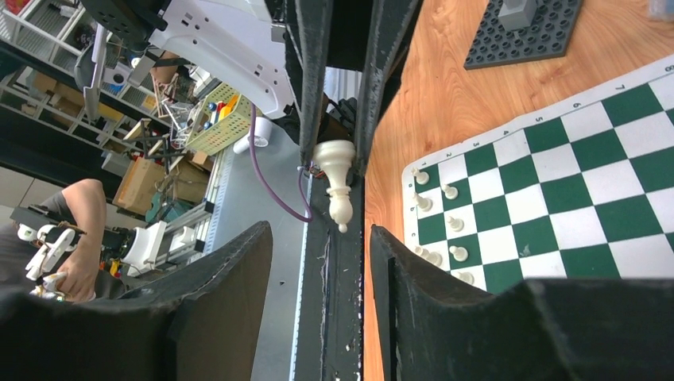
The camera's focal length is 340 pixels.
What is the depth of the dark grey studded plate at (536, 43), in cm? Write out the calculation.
Real size ~ 12.7 cm
Edge pixels: (475, 34), (571, 34)
Size in the image = 571 - 475 = 96 px
Depth = focal length * real size / size in the image = 340 * 12.7 / 96 = 45.0 cm
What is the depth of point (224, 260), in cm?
10.0
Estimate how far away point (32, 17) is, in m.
3.424
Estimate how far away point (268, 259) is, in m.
0.138
